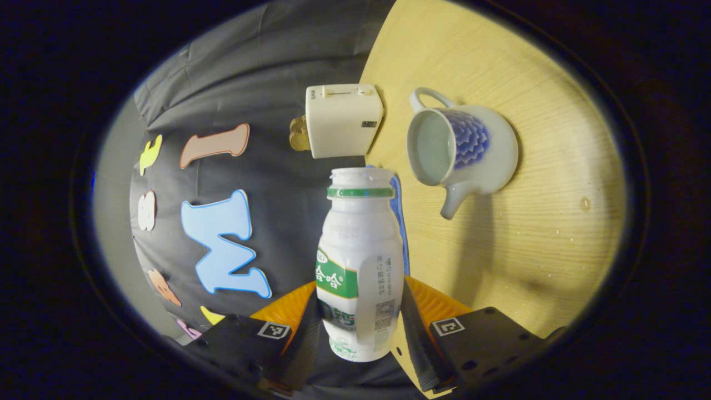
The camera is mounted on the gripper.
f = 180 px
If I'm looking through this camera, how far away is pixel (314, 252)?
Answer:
45.9 centimeters.
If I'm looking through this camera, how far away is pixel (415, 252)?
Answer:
32.5 centimeters.
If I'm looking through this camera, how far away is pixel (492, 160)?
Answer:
10.5 centimeters.
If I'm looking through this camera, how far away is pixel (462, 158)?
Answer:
10.6 centimeters.
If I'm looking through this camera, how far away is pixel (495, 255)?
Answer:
14.2 centimeters.
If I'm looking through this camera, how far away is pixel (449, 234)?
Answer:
22.9 centimeters.
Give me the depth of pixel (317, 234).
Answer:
46.8 centimeters.
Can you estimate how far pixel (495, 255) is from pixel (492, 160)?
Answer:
12.3 centimeters.
